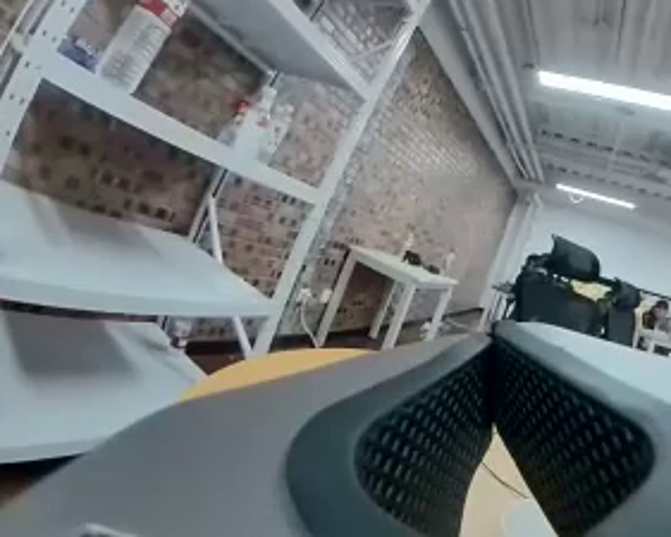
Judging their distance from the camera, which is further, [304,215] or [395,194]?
[395,194]

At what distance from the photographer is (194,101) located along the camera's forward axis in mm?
1390

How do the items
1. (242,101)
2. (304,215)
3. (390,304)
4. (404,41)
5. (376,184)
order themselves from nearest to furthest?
(404,41) → (242,101) → (304,215) → (376,184) → (390,304)

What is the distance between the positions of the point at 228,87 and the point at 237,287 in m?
0.801

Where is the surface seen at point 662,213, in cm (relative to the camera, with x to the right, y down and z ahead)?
(396.7, -45.0, 322.3)

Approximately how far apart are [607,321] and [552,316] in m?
0.518

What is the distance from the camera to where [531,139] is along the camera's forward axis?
3.400 metres

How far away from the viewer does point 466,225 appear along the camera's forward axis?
13.289 ft

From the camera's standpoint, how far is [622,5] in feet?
4.327

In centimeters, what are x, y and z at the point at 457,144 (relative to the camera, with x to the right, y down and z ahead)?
(108.1, -113.6, 309.0)

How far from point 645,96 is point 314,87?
6.502 feet

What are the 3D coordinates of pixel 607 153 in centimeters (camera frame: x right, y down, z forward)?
(312.1, -123.2, 323.6)

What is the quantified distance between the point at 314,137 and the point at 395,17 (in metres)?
0.896

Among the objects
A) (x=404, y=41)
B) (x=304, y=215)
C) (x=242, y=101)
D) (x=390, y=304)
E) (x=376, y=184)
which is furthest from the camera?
(x=390, y=304)

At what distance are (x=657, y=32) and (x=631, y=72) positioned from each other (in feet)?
1.888

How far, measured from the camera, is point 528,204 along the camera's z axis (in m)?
4.427

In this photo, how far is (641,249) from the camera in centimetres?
352.7

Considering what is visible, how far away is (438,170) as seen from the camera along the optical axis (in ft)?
9.896

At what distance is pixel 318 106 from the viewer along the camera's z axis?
181.8cm

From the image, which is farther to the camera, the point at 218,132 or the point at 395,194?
the point at 395,194

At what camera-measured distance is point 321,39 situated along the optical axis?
93.8cm

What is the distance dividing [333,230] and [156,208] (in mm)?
1106

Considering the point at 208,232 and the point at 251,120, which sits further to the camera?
the point at 208,232
